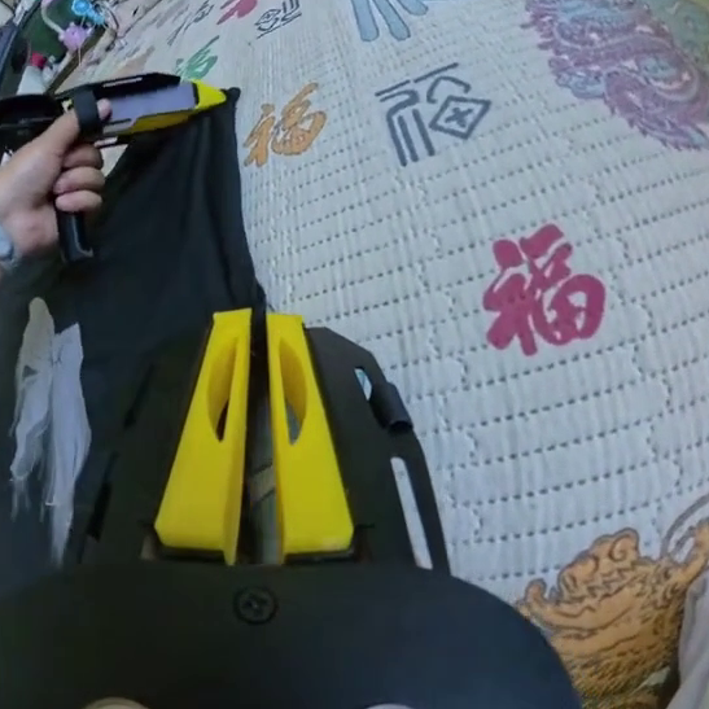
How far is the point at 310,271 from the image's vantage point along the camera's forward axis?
192mm

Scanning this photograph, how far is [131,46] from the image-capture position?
23.72 inches

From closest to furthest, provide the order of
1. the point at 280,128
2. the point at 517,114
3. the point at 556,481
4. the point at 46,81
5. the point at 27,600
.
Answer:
the point at 27,600, the point at 556,481, the point at 517,114, the point at 280,128, the point at 46,81

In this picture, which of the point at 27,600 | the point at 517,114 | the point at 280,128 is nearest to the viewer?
the point at 27,600

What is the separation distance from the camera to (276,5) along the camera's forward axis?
301 mm

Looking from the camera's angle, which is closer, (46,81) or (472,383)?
(472,383)

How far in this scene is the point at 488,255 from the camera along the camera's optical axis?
15.6 cm

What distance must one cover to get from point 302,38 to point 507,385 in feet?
1.103

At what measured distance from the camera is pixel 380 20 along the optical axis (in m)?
0.222

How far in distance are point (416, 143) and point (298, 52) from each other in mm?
179

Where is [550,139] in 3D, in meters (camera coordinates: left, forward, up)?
(-0.104, 0.154, 0.102)

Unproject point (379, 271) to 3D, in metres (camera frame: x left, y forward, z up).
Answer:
(-0.013, 0.176, 0.040)

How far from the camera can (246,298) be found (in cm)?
19.5

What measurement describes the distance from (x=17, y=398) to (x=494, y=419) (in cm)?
49.6

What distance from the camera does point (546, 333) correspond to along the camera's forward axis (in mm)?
140

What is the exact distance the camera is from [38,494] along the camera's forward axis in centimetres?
25.4

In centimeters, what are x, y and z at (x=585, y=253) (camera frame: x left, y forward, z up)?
(-10.0, 13.9, 4.0)

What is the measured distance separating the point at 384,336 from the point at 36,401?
1.234 ft

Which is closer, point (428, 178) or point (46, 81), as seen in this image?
point (428, 178)

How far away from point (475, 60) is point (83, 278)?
387 millimetres

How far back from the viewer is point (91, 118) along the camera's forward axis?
0.610ft

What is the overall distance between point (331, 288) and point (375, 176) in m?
0.069

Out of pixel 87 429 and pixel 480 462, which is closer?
pixel 480 462
